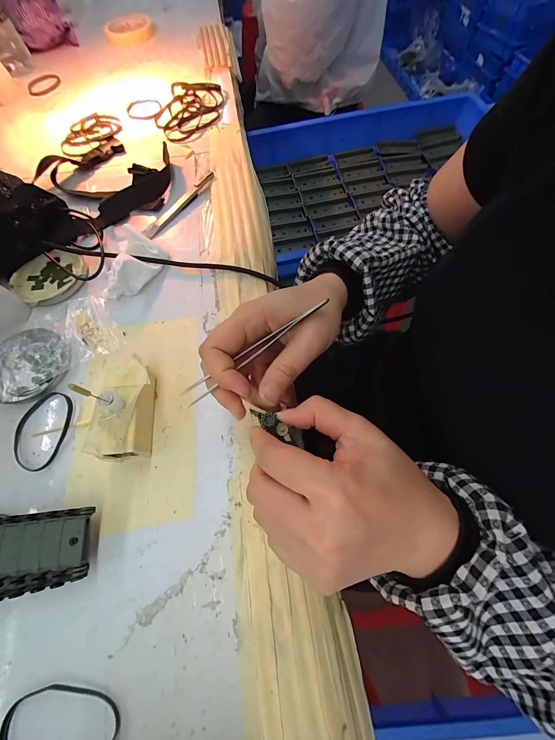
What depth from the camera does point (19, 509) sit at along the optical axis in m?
0.233

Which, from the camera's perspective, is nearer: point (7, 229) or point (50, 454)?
point (50, 454)

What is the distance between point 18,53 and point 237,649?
999mm

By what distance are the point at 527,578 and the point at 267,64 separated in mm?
1106

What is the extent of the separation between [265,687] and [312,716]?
32mm

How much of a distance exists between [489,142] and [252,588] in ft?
1.345

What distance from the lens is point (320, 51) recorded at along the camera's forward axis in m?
0.682

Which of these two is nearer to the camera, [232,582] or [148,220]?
[232,582]

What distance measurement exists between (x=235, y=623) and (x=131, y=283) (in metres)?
0.323

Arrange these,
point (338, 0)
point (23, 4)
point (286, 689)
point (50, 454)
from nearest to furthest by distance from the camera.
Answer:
point (286, 689)
point (50, 454)
point (23, 4)
point (338, 0)

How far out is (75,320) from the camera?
29.2cm

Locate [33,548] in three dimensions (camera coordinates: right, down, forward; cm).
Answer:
(-17.1, 12.5, 19.8)

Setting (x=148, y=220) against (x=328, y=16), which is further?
(x=328, y=16)

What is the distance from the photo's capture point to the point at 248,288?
31.3cm

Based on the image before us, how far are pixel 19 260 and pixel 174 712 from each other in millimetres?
443

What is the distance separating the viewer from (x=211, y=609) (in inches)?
7.94

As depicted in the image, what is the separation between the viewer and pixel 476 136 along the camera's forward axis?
0.242m

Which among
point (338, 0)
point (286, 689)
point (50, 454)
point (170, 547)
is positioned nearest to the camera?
point (286, 689)

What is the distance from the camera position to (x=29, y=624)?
201 mm

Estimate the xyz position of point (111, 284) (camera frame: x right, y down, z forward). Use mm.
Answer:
(-182, -94, 310)

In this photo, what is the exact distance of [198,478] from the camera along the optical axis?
23.9 cm

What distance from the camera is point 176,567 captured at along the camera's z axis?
0.698 ft

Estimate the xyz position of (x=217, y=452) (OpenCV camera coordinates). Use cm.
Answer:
(-5.2, 7.2, 24.7)
